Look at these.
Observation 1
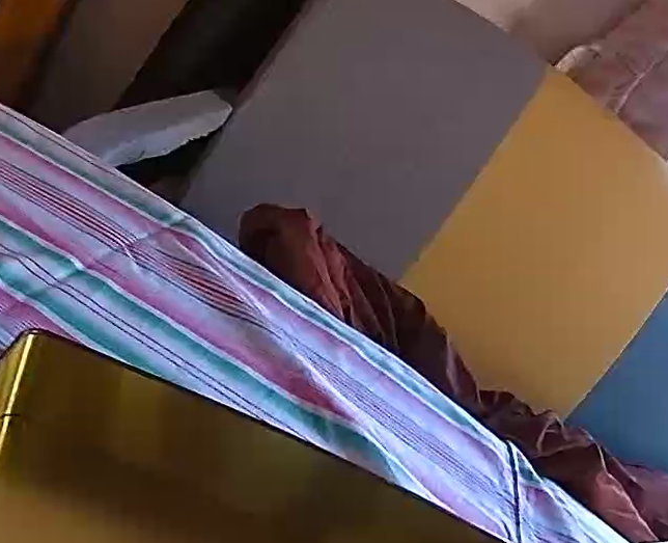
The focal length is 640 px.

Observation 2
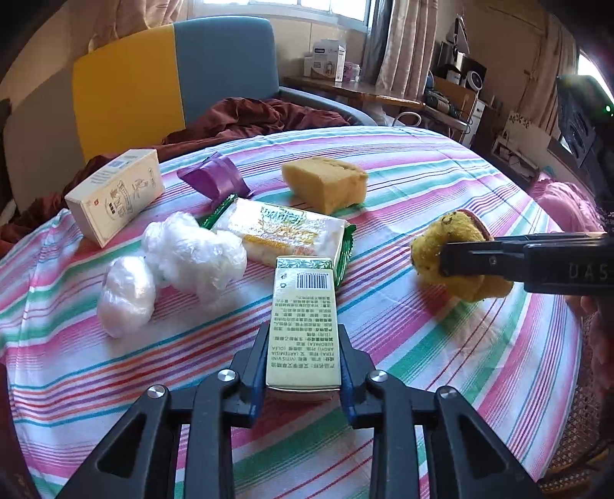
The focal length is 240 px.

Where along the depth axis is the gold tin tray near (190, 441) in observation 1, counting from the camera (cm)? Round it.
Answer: 28 centimetres.
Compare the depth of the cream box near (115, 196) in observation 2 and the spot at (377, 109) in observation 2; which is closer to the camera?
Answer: The cream box near (115, 196) in observation 2.
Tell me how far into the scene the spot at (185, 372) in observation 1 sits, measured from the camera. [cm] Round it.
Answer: 36 centimetres.
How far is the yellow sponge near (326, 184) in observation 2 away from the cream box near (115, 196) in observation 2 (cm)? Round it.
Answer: 19 centimetres.
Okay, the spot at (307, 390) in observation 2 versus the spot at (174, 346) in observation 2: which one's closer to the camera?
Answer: The spot at (307, 390) in observation 2.
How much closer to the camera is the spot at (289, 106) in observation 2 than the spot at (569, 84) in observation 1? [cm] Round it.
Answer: 50 centimetres.
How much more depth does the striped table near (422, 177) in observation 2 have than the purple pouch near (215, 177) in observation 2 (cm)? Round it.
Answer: 11 centimetres.
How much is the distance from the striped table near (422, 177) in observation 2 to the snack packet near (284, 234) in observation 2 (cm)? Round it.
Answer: 25 centimetres.
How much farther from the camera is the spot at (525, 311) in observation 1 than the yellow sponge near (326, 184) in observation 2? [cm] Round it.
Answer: 84 centimetres.
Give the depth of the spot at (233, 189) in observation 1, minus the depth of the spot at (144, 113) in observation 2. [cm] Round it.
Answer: 52 centimetres.
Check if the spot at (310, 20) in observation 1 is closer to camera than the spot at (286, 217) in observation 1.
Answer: No.
